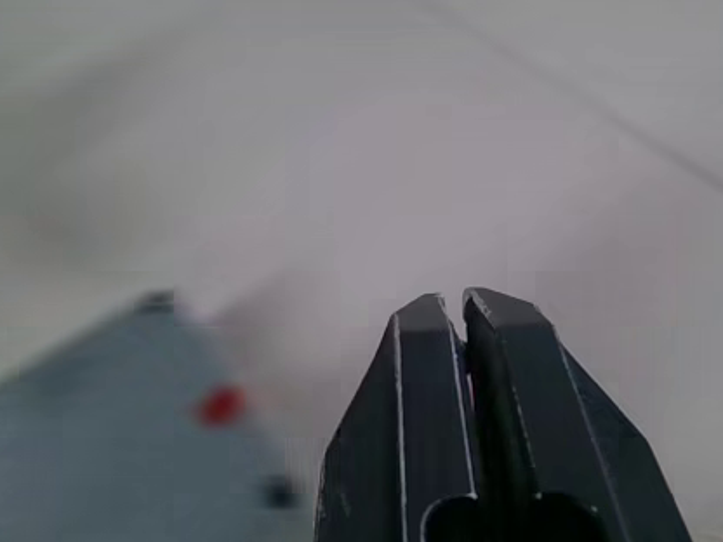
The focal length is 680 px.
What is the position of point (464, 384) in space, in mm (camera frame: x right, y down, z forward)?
(11, 12, 72)

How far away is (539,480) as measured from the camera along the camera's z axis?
0.06 meters

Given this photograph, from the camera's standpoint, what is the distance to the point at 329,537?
0.199 feet

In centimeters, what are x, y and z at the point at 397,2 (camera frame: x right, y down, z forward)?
(1.9, -13.8, 35.3)

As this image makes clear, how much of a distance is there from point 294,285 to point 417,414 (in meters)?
0.19

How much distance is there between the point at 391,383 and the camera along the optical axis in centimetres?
7.3

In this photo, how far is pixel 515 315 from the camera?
0.08 m

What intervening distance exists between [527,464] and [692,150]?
0.808 ft

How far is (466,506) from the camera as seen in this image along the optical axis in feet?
0.20

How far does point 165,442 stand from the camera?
160mm

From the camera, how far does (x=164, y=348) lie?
0.582ft

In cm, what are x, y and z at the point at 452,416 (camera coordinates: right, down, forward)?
(0.9, 1.5, 6.7)

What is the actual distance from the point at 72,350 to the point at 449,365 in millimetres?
137

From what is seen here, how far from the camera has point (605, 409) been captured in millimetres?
67

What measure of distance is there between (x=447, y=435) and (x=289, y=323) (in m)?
0.18

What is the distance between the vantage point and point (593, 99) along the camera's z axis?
293 millimetres
